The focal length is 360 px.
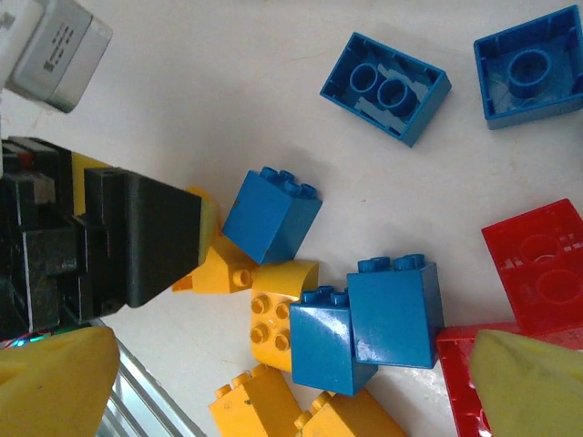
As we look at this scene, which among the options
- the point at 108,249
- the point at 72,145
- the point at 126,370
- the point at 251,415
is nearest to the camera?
the point at 108,249

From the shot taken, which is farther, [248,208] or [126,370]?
[126,370]

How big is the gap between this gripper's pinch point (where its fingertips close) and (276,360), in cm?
10.5

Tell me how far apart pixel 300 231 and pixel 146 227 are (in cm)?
7.9

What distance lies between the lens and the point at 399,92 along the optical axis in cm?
15.9

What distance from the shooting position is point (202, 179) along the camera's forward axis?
0.813 feet

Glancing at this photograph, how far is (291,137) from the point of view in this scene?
0.208m

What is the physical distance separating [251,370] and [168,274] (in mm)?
83

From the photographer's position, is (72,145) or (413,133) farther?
(72,145)

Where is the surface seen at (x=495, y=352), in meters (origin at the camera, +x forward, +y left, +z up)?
(0.084, -0.049, -0.032)

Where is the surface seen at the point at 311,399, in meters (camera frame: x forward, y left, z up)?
(0.199, -0.012, -0.101)

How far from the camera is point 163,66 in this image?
272 millimetres

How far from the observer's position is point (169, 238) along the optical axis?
162 millimetres

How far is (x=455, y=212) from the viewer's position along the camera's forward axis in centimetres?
16.0

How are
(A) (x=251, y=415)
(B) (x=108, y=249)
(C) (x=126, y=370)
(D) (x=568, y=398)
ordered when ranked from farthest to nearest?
(C) (x=126, y=370)
(A) (x=251, y=415)
(B) (x=108, y=249)
(D) (x=568, y=398)

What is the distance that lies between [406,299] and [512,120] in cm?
8.0

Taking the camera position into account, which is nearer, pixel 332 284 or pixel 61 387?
pixel 61 387

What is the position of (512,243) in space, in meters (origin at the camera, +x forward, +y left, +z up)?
(0.140, -0.088, -0.010)

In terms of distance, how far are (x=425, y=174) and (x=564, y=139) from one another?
0.053m

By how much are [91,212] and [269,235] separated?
7.9 cm

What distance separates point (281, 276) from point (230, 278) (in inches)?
1.10

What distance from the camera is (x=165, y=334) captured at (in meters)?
0.269

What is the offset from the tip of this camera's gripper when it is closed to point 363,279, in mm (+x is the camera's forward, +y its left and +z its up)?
(57, -30, 8)

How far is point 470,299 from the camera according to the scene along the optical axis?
0.514 feet

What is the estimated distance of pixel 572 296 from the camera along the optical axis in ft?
0.384

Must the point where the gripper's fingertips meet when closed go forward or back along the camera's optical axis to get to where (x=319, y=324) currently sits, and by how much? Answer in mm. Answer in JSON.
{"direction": "forward", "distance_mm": 69}

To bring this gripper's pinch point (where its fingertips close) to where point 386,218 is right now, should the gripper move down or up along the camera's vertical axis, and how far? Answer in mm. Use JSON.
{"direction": "up", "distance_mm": 34}
